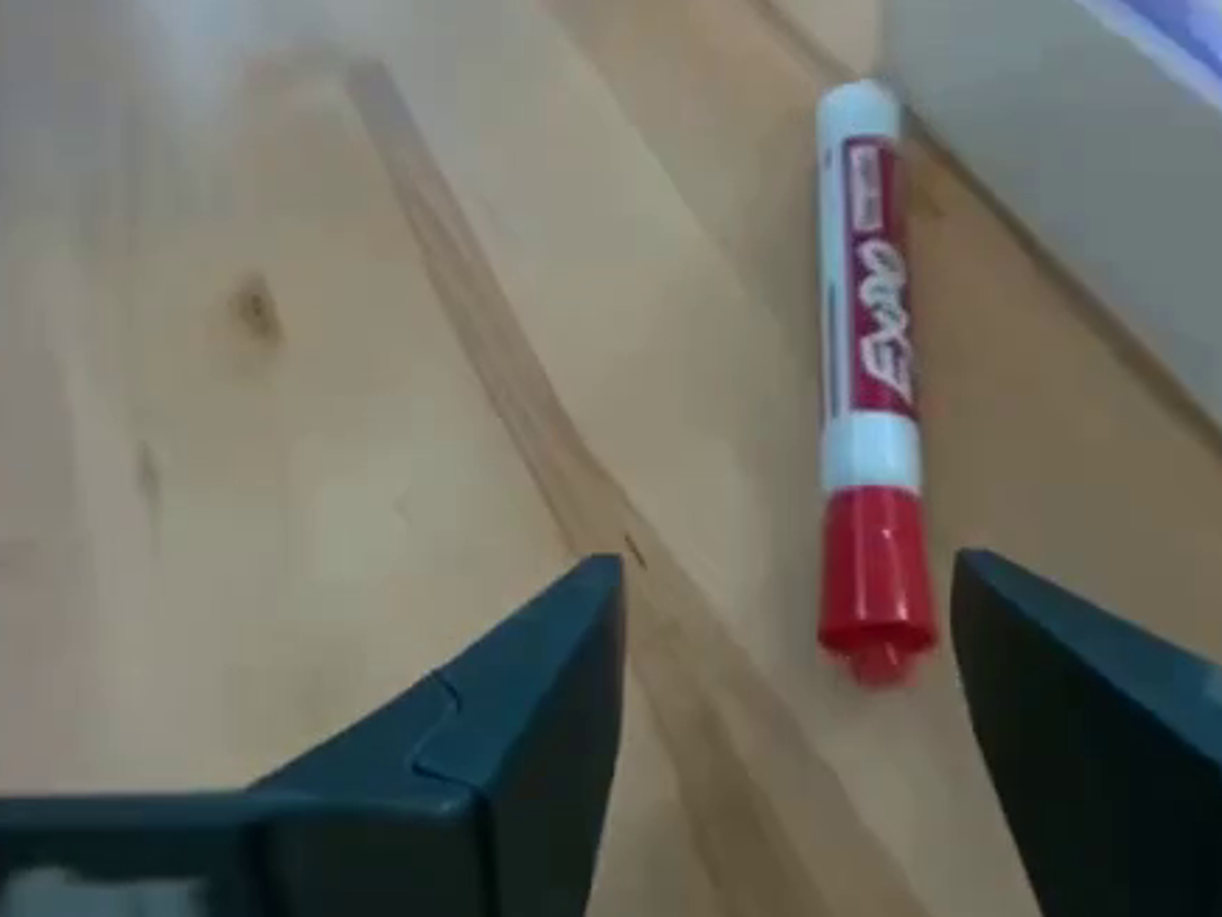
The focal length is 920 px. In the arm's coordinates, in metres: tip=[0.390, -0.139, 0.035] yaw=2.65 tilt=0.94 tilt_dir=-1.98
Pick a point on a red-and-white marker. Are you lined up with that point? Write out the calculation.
Red-and-white marker: at (878, 629)
Going straight down, the gripper lands at: (816, 710)
Offset right in the image: about 0.010 m
Offset up in the image: about 0.007 m
Image right, in the arm's axes = (cos(yaw), sin(yaw)) = (cos(2.65), sin(2.65)) = (-0.882, 0.472)
Image up, in the arm's axes = (-sin(yaw), cos(yaw)) = (-0.472, -0.882)
Move = offset right * image right + offset up * image up = 0.010 * (-0.882, 0.472) + 0.007 * (-0.472, -0.882) = (-0.012, -0.001) m
New position = tip + move = (0.390, -0.139) + (-0.012, -0.001) = (0.378, -0.140) m
Distance to move = sqrt((-0.012)^2 + (-0.001)^2) = 0.012 m
Lined up (within 0.02 m)? 0.012 < 0.02, so yes
